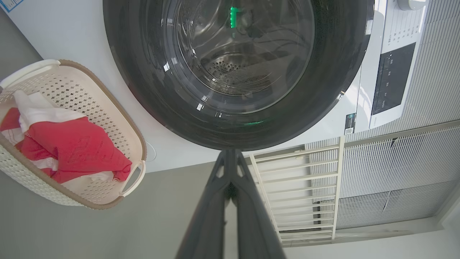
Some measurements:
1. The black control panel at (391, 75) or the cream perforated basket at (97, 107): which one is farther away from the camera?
The cream perforated basket is the more distant one.
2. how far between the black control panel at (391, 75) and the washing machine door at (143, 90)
I'd say 57 centimetres.
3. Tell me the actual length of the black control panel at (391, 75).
That's around 15 centimetres.
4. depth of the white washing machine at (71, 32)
37 centimetres or so.
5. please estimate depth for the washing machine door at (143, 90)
It's roughly 40 centimetres from the lens.
